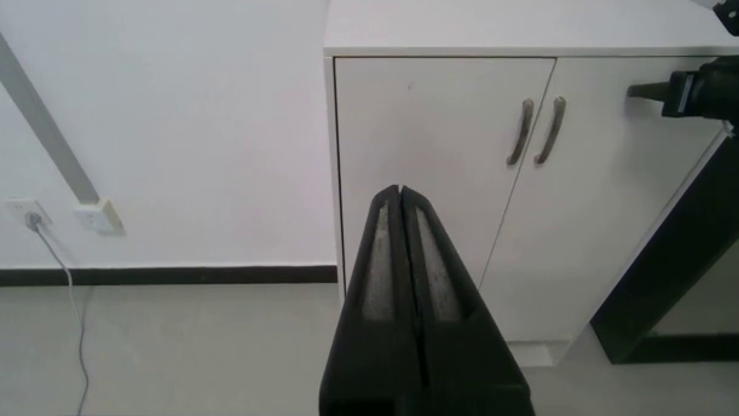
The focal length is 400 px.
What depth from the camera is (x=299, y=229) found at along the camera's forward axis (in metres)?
0.953

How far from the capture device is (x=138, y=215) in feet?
2.973

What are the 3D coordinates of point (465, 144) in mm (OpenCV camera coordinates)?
(115, -77, 486)

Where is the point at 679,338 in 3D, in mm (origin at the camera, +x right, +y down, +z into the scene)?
(711, 299, 907)

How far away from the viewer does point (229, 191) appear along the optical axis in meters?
0.868

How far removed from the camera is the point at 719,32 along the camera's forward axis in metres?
0.445

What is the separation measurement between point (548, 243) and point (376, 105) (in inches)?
14.47

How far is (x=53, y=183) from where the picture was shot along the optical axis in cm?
83.8

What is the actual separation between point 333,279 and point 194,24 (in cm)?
67.9

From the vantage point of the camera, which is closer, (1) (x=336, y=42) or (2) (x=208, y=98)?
(1) (x=336, y=42)

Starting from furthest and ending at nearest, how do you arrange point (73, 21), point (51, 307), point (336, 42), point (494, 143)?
1. point (51, 307)
2. point (73, 21)
3. point (494, 143)
4. point (336, 42)

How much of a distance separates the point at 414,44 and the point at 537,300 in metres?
0.539

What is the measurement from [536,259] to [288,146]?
0.501 m

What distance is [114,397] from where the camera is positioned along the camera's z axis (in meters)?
0.864

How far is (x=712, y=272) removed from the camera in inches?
28.19

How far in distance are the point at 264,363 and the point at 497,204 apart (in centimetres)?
67.3

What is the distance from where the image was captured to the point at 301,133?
2.546ft

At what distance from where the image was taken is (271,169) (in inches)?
32.67

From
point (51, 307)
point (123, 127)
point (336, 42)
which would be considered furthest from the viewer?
point (51, 307)

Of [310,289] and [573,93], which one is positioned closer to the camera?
[573,93]

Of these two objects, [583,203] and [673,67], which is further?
[583,203]

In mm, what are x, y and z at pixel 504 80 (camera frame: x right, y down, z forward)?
(145, -137, 431)

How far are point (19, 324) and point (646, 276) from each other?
4.776 ft
